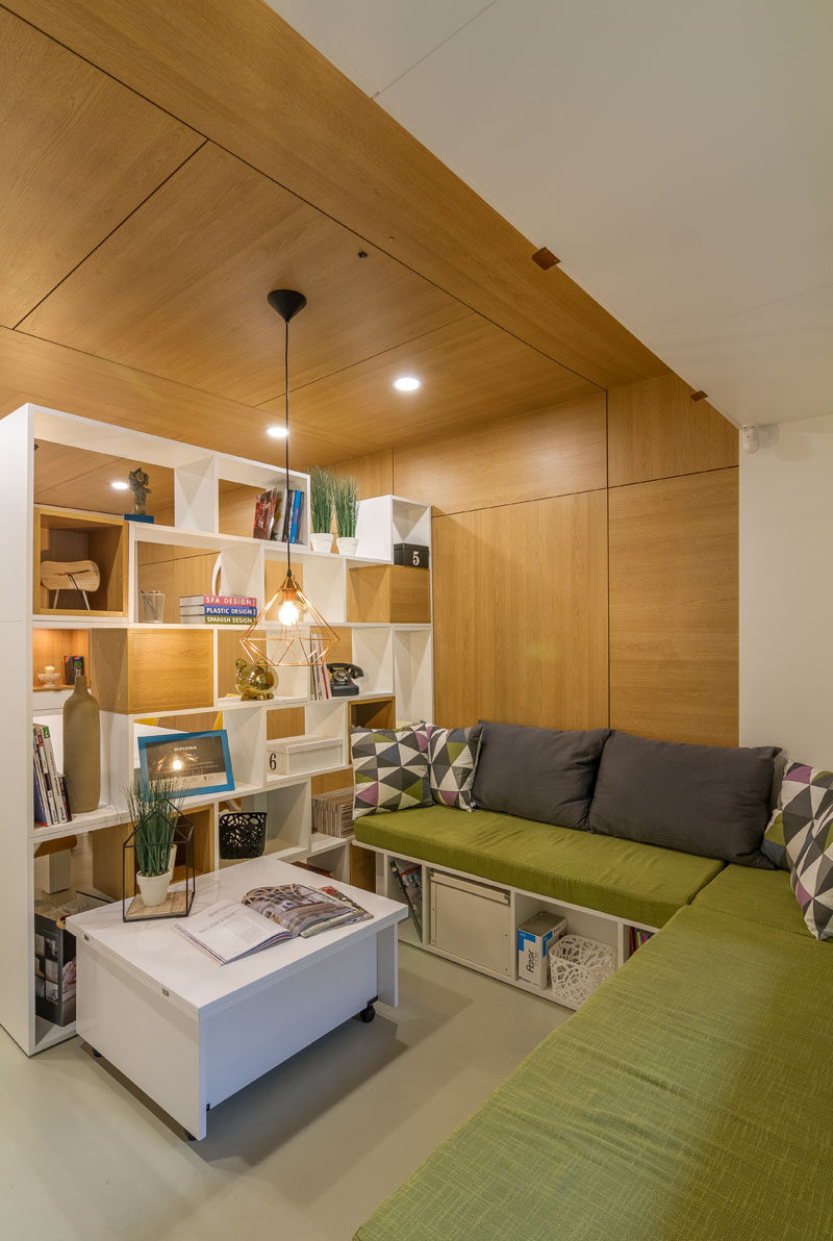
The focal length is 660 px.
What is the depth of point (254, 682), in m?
3.061
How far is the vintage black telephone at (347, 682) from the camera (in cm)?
364.6
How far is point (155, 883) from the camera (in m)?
2.436
